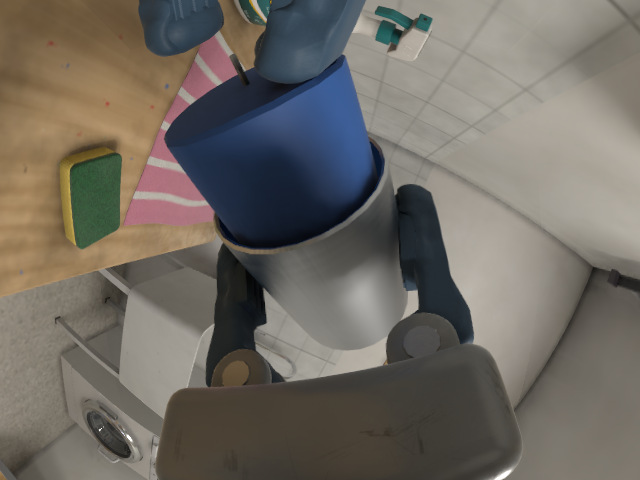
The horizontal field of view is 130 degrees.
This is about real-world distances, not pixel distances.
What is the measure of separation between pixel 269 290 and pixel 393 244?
0.154ft

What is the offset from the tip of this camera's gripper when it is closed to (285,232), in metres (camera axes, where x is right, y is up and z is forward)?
(-0.010, -0.002, -0.050)

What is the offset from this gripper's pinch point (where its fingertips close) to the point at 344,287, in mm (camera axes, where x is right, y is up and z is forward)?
(6, -19, -34)

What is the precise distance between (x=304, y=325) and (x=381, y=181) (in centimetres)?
7.3

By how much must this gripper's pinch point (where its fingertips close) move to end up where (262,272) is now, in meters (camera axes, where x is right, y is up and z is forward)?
(-0.019, -0.014, -0.038)

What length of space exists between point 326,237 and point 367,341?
0.255ft

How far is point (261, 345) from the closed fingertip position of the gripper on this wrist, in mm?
1390

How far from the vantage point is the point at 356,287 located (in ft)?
0.302

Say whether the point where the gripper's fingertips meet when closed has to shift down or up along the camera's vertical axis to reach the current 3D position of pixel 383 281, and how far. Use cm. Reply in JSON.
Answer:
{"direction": "down", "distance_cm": 1.9}

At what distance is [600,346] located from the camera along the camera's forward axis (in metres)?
0.901

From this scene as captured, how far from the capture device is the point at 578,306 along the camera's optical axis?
1.198m

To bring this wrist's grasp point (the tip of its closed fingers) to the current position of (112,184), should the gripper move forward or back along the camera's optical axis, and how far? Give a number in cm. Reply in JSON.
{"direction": "forward", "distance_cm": 11.3}

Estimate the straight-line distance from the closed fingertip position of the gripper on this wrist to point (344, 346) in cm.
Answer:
5.7

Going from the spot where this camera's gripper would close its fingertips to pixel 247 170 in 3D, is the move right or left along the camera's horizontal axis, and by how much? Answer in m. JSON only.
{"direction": "left", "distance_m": 0.017}

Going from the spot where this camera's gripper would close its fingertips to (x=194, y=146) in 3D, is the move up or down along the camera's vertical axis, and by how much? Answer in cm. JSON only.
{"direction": "up", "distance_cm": 1.6}

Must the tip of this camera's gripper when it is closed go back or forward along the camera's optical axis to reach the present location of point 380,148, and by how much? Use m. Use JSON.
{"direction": "back", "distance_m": 0.035}

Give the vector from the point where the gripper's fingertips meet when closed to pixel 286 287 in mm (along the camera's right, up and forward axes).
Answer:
(-12, -19, -34)

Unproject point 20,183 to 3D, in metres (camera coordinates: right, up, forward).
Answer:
(-0.263, 0.050, 0.142)

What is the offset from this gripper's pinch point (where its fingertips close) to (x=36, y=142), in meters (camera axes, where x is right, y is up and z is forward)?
(-0.248, 0.081, 0.021)

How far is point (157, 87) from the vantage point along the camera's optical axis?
0.264 meters
